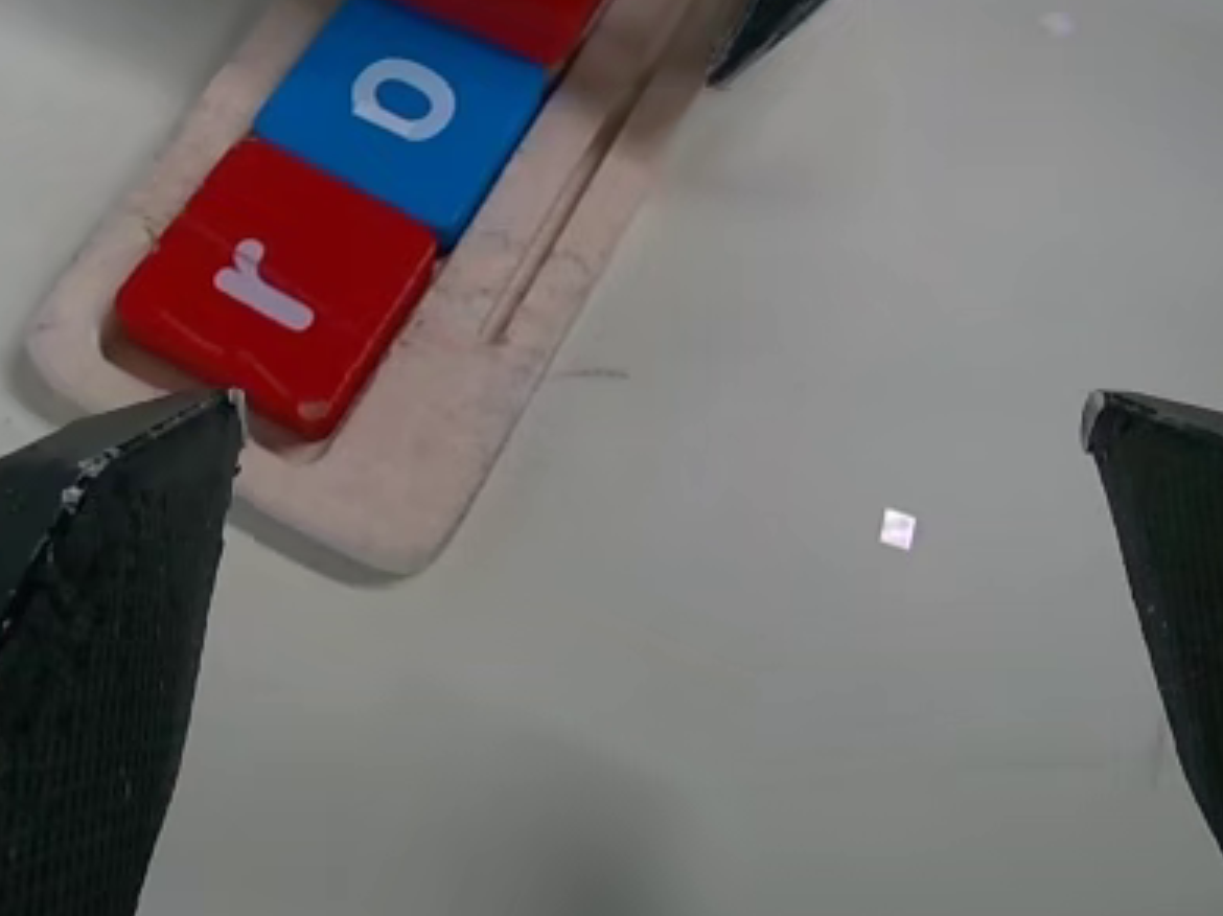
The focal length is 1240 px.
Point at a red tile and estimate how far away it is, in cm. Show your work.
Position in the image: (280, 290)
Edges: (174, 224), (386, 345)
Size in the image = √((386 − 174)² + (345 − 224)²) = 244 px
Actual size ≈ 3.2 cm
Distance from the camera = focal length × actual size ÷ size in the image = 1240 × 3.2 ÷ 244 = 16.3 cm
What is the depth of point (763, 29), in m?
0.165
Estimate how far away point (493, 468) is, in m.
0.158
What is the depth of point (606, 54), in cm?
18.6
